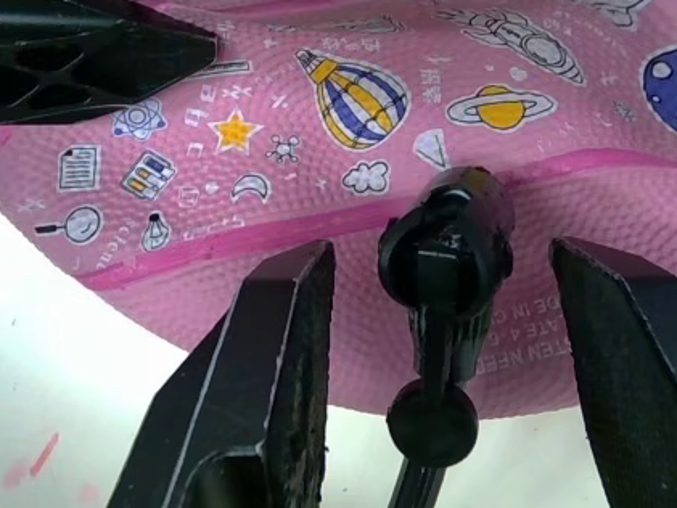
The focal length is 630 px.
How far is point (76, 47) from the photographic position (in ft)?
0.35

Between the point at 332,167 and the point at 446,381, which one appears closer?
the point at 446,381

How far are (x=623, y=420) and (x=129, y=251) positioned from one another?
0.10 meters

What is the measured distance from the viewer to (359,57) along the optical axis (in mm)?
119

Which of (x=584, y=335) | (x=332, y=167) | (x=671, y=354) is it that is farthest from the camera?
(x=332, y=167)

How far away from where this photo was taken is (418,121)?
121mm

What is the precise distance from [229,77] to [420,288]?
66mm

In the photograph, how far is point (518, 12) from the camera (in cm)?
8.7

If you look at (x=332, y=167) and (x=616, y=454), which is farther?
(x=332, y=167)

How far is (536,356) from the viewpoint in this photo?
116 millimetres

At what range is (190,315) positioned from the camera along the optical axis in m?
0.14

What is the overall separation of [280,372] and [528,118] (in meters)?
0.07

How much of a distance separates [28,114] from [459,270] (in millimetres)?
83

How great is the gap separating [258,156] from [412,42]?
4.0 cm

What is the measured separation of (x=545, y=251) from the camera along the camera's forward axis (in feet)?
0.38

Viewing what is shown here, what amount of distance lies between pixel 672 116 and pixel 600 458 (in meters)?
0.05

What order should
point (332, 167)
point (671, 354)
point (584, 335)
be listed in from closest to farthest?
point (671, 354) < point (584, 335) < point (332, 167)

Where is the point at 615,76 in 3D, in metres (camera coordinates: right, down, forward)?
(0.041, -0.027, 0.090)

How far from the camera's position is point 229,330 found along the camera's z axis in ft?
0.24

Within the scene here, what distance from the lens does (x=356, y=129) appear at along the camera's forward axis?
12.6cm

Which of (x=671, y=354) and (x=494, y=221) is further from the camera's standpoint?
(x=494, y=221)

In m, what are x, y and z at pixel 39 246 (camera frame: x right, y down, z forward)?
(-0.062, -0.002, 0.135)

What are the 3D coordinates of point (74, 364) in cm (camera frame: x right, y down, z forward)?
(-9.6, 4.0, 23.8)
